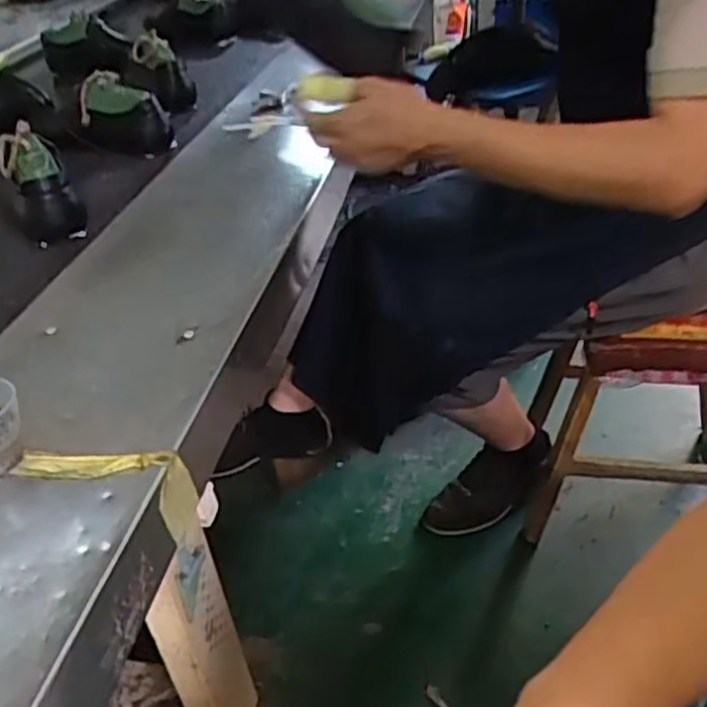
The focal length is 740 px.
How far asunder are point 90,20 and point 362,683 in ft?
4.618

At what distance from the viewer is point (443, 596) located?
3.902ft

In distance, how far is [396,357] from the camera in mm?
1026

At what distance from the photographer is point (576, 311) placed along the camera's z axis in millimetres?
944

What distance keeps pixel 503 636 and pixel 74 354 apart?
32.04 inches

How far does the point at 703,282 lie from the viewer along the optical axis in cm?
97.3

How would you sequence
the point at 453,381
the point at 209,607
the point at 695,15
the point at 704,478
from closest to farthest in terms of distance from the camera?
the point at 695,15 → the point at 209,607 → the point at 453,381 → the point at 704,478

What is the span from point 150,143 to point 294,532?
0.715 m

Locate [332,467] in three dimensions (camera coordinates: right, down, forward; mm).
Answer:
(-40, 221, 1428)

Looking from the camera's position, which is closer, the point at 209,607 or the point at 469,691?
the point at 209,607

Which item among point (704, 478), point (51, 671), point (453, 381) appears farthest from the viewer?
point (704, 478)

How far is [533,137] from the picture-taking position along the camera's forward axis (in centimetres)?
73.1

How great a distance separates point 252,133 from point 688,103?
0.572 meters

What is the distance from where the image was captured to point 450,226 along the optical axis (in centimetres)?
102.6

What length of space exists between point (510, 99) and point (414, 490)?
0.757 meters

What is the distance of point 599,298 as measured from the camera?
93.5 cm

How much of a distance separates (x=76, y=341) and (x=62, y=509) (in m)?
0.208

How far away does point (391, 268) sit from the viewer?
1033 mm

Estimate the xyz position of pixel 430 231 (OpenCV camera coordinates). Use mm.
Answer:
(106, -167, 1025)

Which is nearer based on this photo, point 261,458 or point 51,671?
point 51,671

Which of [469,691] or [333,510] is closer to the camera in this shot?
[469,691]

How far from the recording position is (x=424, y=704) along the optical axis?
1.055m

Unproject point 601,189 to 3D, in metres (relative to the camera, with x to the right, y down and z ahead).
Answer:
(0.248, -0.163, 0.752)
